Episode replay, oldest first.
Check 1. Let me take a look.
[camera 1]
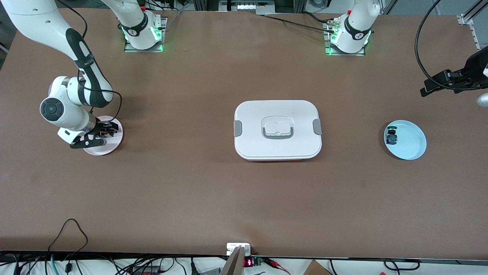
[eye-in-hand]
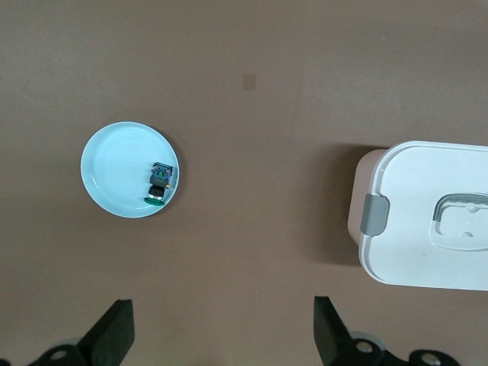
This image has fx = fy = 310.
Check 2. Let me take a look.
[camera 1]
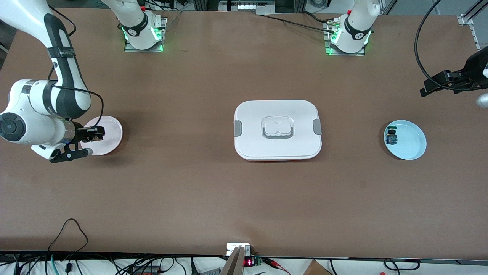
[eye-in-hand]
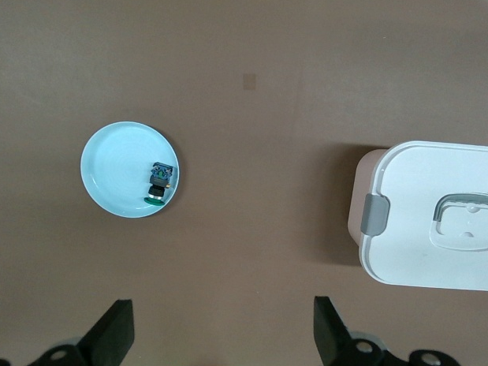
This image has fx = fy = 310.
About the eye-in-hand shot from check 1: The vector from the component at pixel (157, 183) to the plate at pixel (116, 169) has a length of 9 centimeters.
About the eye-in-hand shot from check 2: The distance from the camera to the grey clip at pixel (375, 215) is 48 centimeters.
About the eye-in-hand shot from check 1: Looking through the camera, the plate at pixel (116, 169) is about 60 centimeters away.
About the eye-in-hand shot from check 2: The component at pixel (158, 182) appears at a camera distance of 58 centimeters.
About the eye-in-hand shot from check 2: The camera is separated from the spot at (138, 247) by 63 centimeters.
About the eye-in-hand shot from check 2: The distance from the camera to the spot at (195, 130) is 59 centimeters.
